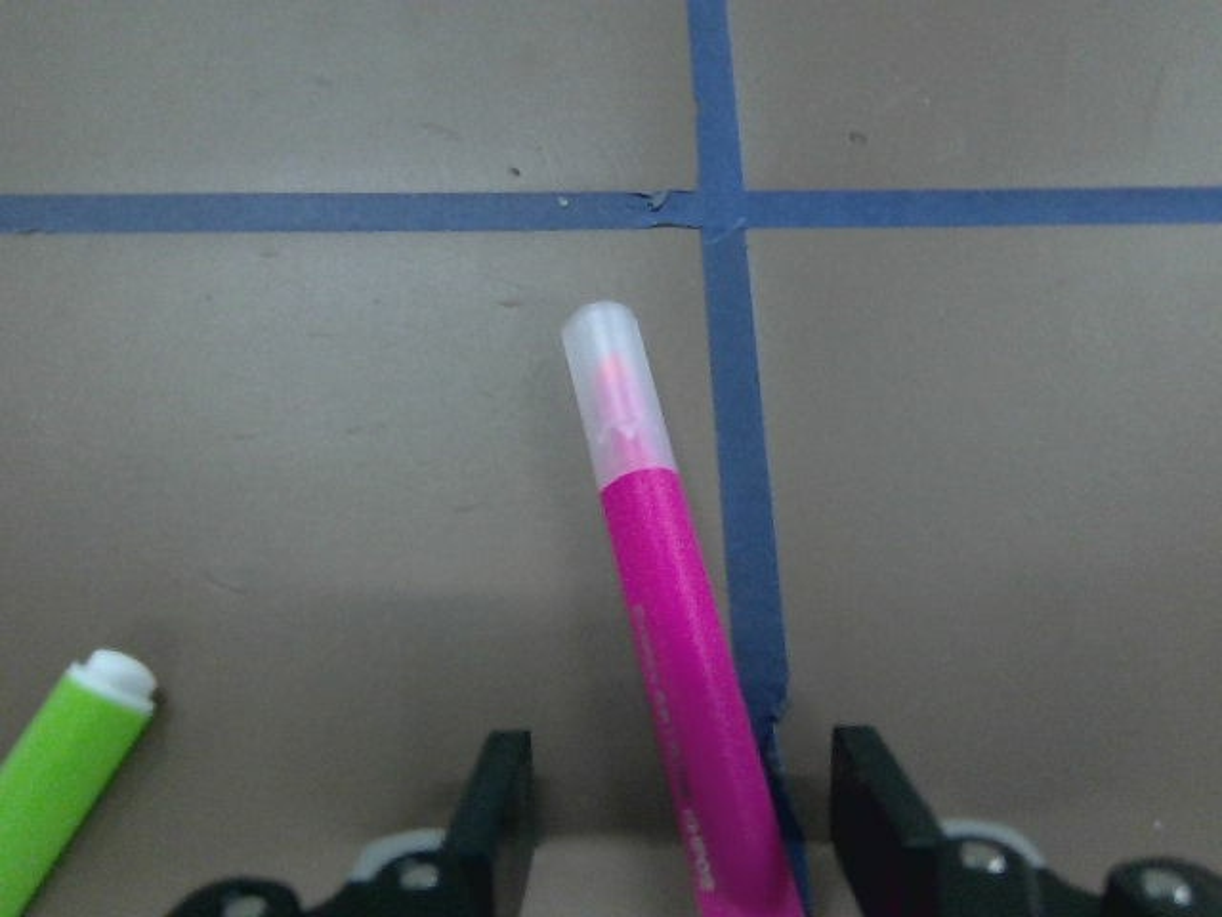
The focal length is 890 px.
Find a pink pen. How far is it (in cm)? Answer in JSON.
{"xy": [711, 759], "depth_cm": 14.4}
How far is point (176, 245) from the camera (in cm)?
19.4
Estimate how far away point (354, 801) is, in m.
0.155
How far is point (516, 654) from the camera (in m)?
0.165
